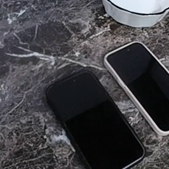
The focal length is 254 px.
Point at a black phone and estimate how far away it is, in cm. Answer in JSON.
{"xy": [94, 124], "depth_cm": 31.8}
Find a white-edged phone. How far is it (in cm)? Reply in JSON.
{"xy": [148, 86], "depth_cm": 35.1}
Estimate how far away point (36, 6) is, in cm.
46.5
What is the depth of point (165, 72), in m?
0.366
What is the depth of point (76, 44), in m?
0.412
